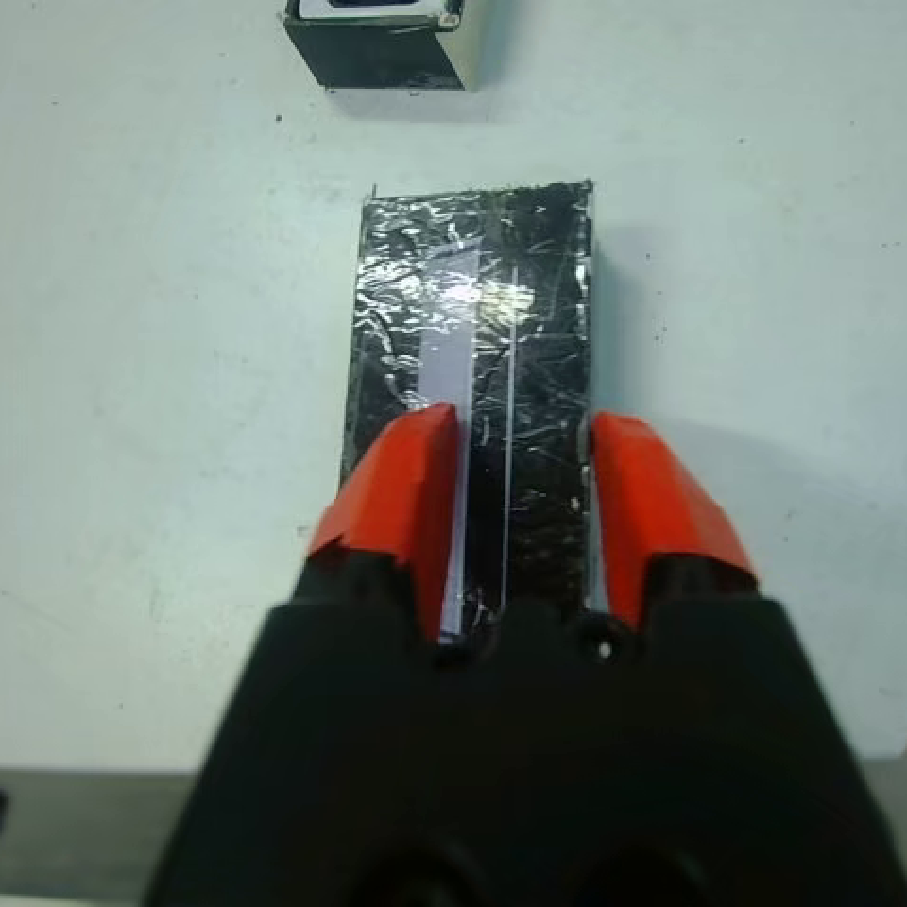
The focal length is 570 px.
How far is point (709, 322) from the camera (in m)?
0.14
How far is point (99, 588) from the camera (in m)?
0.15
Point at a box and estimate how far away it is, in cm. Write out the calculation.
Location: (354, 42)
Opposite edges: (297, 45), (480, 45)
Size in the image = 480 − 297 = 183 px
Actual size ≈ 5.2 cm
Distance from the camera = focal length × actual size ÷ size in the image = 570 × 5.2 ÷ 183 = 16.2 cm
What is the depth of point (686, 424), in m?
0.14
